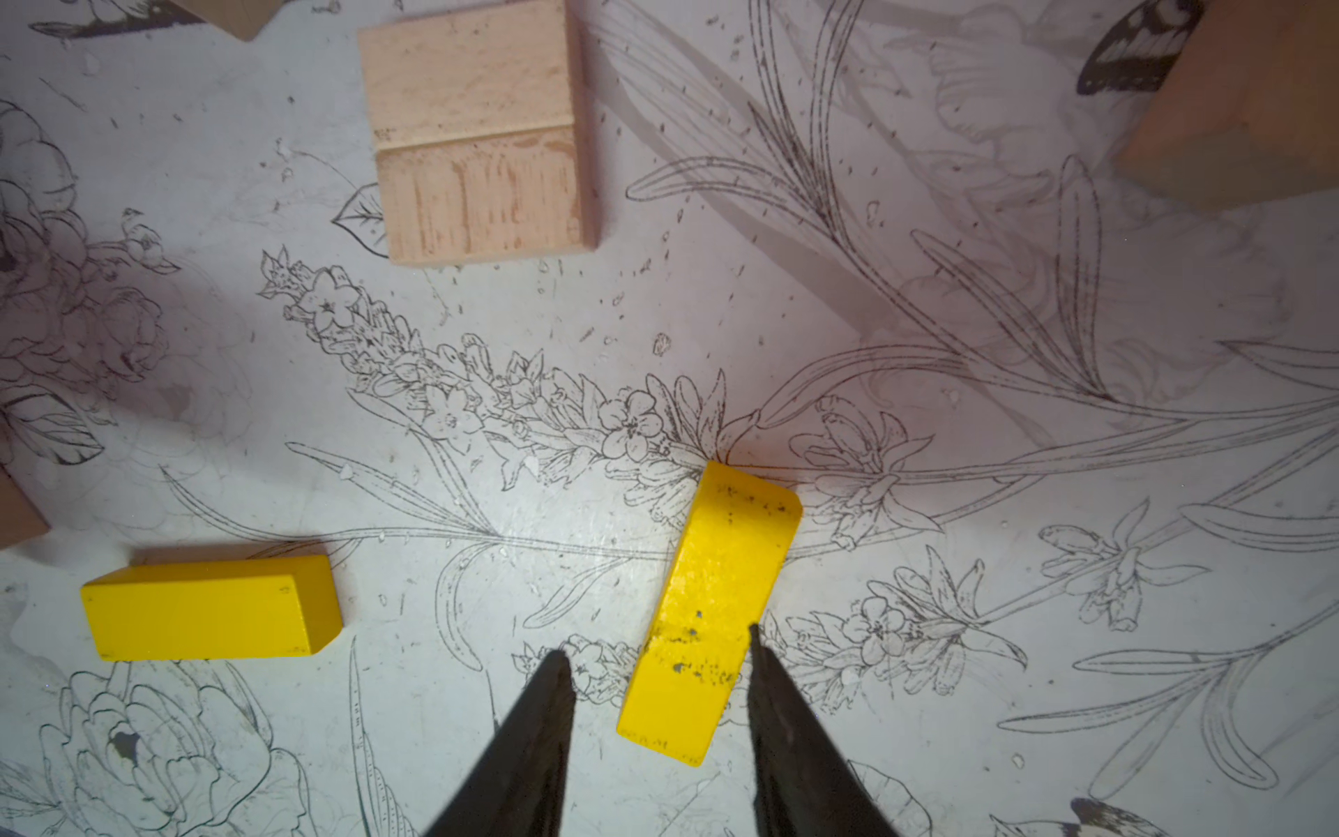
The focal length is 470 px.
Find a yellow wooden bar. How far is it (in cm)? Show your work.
Position in the image: (746, 513)
Endpoints: (662, 596), (748, 631)
Apparent size = sqrt((748 - 662)^2 + (631 - 596)^2) = 93 px
Actual size ≈ 2.8 cm
Distance from the camera = focal length * actual size / apparent size = 470 * 2.8 / 93 = 14.2 cm
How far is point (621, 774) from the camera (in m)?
0.176
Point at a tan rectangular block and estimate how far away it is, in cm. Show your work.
Position in the image: (476, 71)
Endpoints: (365, 87), (578, 59)
Apparent size = sqrt((578 - 365)^2 + (87 - 59)^2) = 215 px
Actual size ≈ 6.1 cm
Distance from the camera = focal length * actual size / apparent size = 470 * 6.1 / 215 = 13.3 cm
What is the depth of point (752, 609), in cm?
14.2
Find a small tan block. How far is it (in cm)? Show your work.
Position in the image: (476, 199)
Endpoints: (384, 213), (581, 187)
Apparent size = sqrt((581 - 384)^2 + (213 - 187)^2) = 199 px
Actual size ≈ 5.9 cm
Distance from the camera = focal length * actual size / apparent size = 470 * 5.9 / 199 = 13.9 cm
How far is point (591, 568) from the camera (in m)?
0.163
